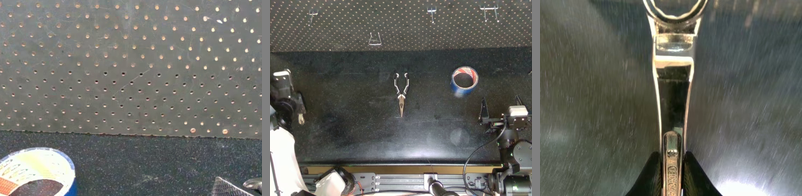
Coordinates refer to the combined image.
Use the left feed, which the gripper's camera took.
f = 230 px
The lateral offset of the blue tape roll at pixel <33, 190> from the gripper fingertips is 8.9 cm left.
The along-axis distance from the fingertips to the blue tape roll at pixel <33, 190> works out to 12.8 cm.
Looking through the wrist camera, the vertical separation between the gripper's forward line and the blue tape roll at pixel <33, 190> is 14.6 cm down.
